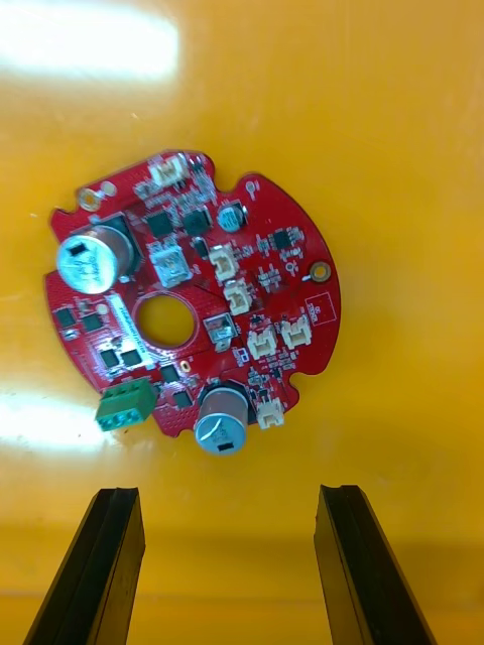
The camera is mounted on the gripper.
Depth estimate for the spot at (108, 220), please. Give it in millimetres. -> Somewhere near 112 mm.
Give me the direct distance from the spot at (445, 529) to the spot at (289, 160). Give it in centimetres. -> Approximately 17.1 cm.
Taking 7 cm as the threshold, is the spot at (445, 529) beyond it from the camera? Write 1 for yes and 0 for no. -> 1
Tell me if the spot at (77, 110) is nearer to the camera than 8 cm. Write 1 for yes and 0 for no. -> 0
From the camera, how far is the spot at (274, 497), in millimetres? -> Close to 161 mm.
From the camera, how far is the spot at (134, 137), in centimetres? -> Roughly 11.2 cm.
